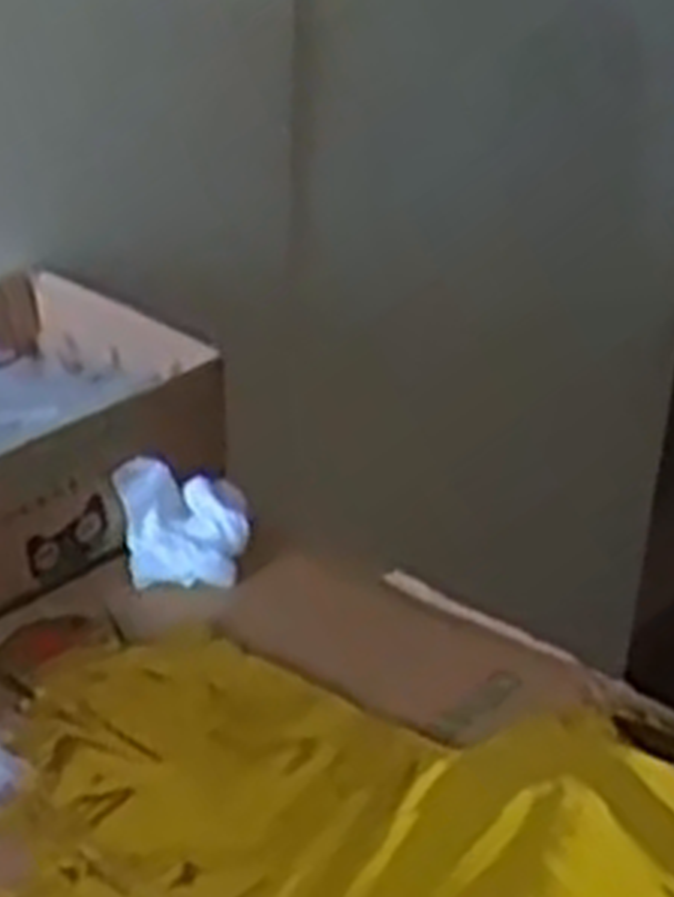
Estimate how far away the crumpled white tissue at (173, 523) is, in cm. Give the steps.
Edges: (123, 523), (250, 523)
Real size ~ 5.2 cm
Size in the image = 250 - 123 = 127 px
Focal length ~ 1700 px
Distance = focal length * real size / size in the image = 1700 * 5.2 / 127 = 69.6 cm
